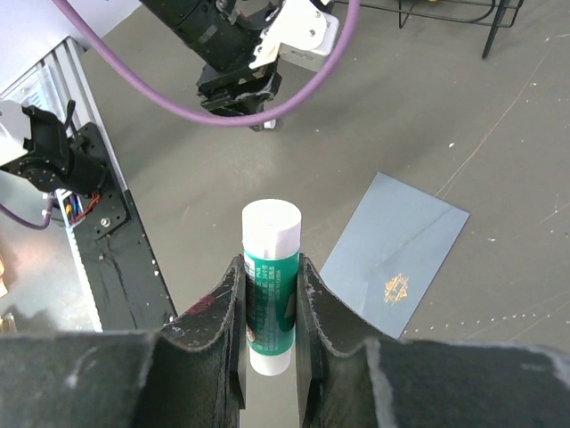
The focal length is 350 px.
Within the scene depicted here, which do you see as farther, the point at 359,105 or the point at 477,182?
the point at 359,105

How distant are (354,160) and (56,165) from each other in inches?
14.97

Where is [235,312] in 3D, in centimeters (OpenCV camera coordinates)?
(-1.3, 2.5, 9.2)

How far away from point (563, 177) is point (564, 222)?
0.153 ft

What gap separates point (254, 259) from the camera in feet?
0.375

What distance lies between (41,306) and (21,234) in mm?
137

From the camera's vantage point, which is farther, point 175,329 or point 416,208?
point 416,208

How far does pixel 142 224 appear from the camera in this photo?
1.690 ft

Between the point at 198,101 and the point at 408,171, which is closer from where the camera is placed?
the point at 408,171

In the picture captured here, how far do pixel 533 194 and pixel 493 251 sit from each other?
2.80 inches

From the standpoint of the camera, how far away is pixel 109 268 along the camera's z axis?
0.510 meters

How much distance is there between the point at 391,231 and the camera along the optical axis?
39.7 cm

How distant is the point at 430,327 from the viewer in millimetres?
365

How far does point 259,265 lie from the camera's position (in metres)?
0.114

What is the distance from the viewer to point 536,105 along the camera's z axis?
37.5 centimetres

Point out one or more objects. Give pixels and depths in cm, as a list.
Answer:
- glue stick (272, 234): 10.7 cm

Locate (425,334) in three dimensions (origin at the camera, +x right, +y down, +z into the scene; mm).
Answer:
(148, 124, 365)

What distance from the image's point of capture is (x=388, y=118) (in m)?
0.425
